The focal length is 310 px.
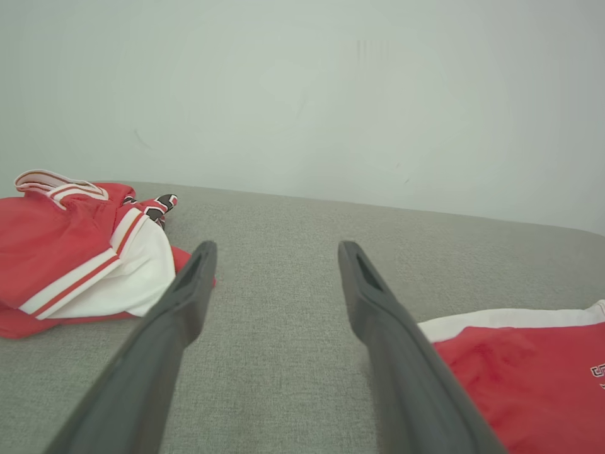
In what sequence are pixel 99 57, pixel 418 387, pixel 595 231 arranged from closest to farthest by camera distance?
pixel 418 387 < pixel 99 57 < pixel 595 231

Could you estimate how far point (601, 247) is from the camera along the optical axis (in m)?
0.56

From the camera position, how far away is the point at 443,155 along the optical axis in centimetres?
66.3

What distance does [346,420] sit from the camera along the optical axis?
0.21 m

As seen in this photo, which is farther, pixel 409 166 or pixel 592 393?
pixel 409 166

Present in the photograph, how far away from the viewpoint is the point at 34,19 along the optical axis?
44.1 centimetres

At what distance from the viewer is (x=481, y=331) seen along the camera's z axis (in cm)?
24.9

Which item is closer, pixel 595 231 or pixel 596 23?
pixel 596 23

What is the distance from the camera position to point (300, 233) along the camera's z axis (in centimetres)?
37.7

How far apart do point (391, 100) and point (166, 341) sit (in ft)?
2.04

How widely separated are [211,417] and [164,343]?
0.16 metres

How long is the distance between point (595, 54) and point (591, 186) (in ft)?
0.99

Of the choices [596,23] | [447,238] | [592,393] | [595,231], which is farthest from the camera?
[595,231]

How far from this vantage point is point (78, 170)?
1.879ft

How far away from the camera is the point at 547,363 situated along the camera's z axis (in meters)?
0.27

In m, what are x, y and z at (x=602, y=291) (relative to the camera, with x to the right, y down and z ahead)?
(0.375, 0.080, 0.405)

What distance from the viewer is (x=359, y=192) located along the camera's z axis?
682mm

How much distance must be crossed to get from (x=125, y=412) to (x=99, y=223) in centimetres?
21.9

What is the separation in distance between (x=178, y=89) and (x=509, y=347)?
58.5cm

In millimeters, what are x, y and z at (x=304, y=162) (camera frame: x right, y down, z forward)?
(3, -132, 629)

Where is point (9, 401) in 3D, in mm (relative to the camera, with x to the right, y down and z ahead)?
(-181, 109, 170)

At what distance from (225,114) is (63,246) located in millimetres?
429

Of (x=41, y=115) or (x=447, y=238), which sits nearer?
(x=447, y=238)
